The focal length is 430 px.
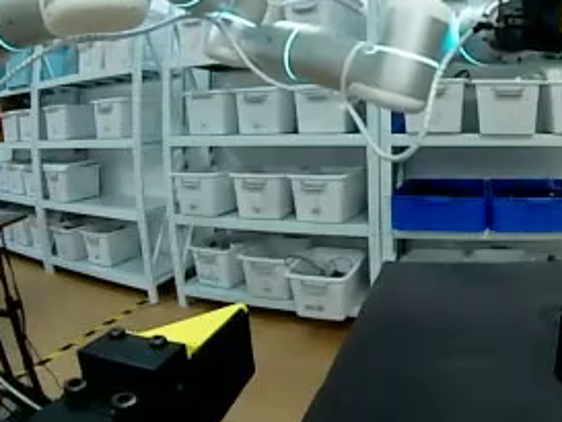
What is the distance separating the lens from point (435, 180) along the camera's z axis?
2229 millimetres

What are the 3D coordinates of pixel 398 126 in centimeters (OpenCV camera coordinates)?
(52.4, -38.1, 187.8)

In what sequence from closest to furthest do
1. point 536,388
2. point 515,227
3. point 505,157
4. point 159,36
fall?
point 536,388, point 515,227, point 505,157, point 159,36

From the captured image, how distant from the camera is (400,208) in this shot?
6.077 ft

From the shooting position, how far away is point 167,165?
7.740ft

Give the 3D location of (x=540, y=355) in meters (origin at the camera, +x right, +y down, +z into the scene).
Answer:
(0.267, 0.167, 0.392)

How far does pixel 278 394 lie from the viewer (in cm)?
161.4

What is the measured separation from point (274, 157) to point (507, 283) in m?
2.138

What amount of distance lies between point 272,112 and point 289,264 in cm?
73.9

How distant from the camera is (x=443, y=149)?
2.243 meters

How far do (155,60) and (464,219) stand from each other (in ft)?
6.390

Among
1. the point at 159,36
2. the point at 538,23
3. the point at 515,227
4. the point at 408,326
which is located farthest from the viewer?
the point at 159,36

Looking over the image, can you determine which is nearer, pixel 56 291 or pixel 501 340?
pixel 501 340

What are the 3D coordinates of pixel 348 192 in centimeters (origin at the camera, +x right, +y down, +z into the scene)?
(32.0, -8.8, 203.3)

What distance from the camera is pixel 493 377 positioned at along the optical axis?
0.376m

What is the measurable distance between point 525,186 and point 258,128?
1.414m

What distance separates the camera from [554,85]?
1.448 m

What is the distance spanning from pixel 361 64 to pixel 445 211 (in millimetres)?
1323

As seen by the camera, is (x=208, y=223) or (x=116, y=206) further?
(x=116, y=206)

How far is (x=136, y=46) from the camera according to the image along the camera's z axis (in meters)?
2.304

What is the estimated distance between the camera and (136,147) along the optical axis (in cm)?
237.7

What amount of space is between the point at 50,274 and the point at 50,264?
0.079m

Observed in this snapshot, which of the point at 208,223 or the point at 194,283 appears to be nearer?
the point at 208,223
